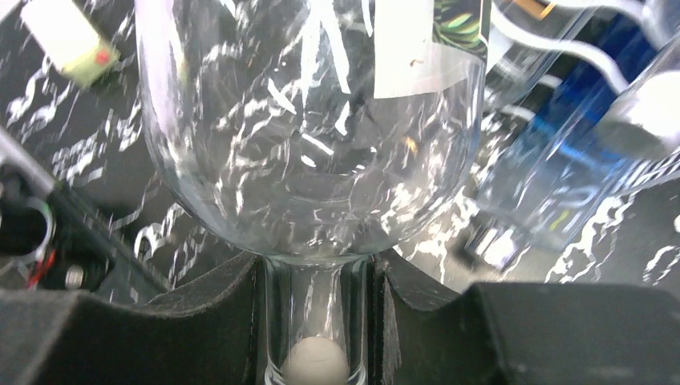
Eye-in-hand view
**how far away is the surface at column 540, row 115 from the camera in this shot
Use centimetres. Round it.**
Approximately 31 cm.

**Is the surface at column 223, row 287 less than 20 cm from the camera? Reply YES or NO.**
YES.

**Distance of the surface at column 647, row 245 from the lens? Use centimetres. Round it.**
Approximately 29 cm.

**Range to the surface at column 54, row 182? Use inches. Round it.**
Approximately 15 in.

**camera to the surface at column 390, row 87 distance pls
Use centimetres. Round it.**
Approximately 8 cm.

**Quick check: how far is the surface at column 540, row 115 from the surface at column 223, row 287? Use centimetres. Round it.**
Approximately 32 cm.

